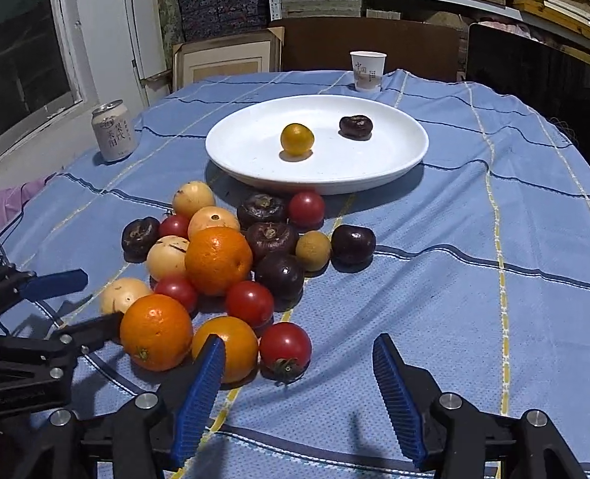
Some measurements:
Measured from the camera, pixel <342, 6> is 46.4 inches away.
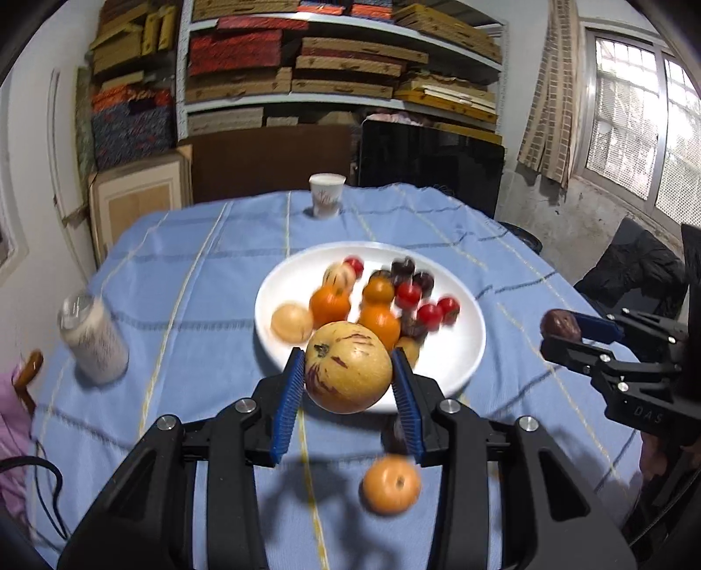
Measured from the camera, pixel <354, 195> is 26.8 inches away.
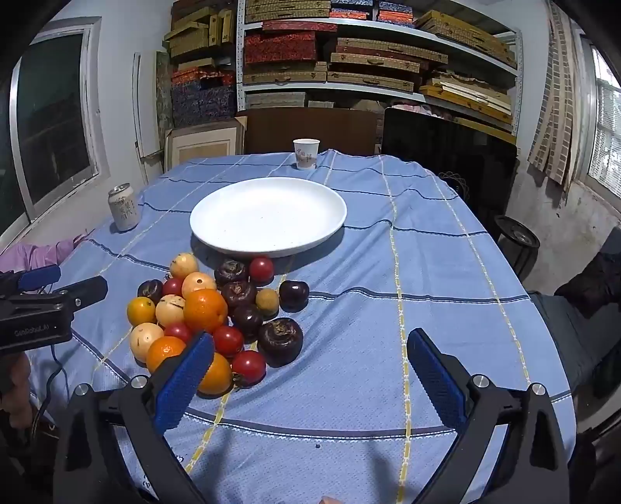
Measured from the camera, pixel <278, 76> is 44.4 inches away.
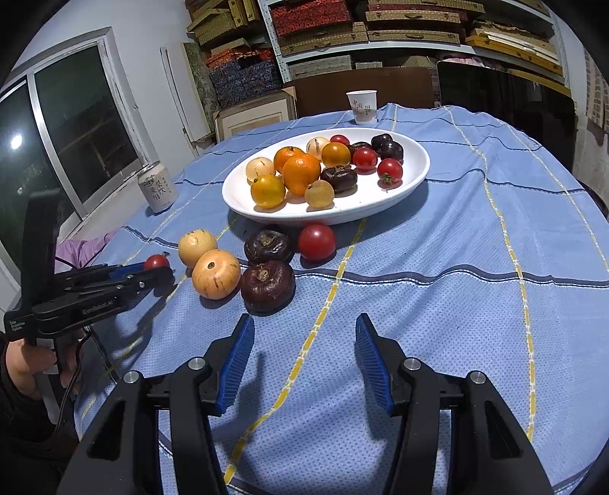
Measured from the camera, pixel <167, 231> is 12.4 inches away.
